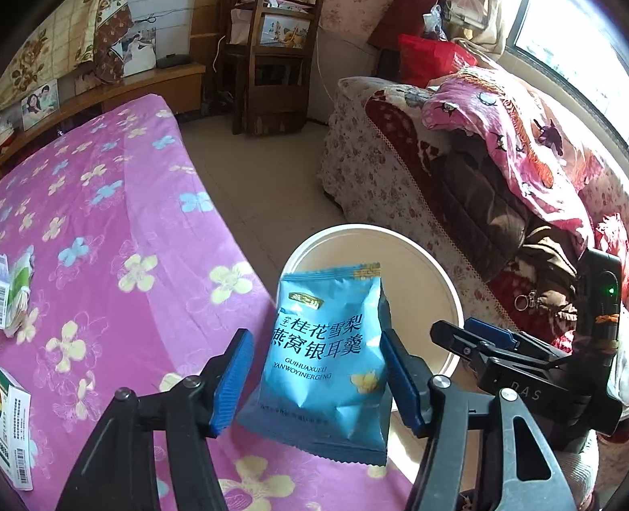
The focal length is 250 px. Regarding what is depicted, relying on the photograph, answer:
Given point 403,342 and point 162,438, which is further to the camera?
point 403,342

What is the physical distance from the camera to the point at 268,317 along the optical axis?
0.170 meters

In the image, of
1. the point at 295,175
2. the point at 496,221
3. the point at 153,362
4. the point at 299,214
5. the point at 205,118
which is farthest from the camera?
the point at 205,118

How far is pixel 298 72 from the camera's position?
110.1cm

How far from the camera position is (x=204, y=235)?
0.662ft

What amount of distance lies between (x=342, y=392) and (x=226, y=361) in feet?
0.155

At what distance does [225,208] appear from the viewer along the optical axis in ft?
2.748

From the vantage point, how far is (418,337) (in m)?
0.390

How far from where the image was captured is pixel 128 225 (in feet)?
0.621

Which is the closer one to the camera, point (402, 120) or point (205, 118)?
point (402, 120)

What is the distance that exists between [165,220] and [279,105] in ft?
3.875

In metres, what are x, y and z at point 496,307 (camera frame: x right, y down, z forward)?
(0.415, 0.111, 0.442)

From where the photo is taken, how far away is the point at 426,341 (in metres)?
0.360

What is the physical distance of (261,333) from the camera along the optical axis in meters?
0.161

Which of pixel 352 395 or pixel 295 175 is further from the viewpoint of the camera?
pixel 295 175

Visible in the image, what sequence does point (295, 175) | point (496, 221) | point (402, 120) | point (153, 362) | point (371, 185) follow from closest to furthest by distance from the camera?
point (153, 362), point (496, 221), point (402, 120), point (371, 185), point (295, 175)

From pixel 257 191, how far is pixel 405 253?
700 millimetres

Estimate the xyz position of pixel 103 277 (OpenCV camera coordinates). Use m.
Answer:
(-0.178, 0.015, 0.152)

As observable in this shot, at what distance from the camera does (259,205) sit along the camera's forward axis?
875 mm

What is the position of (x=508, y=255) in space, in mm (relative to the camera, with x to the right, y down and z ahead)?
(402, -7, 398)

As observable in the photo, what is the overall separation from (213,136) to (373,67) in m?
1.006

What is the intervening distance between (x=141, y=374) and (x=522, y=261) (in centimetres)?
62.5

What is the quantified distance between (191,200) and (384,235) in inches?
10.92
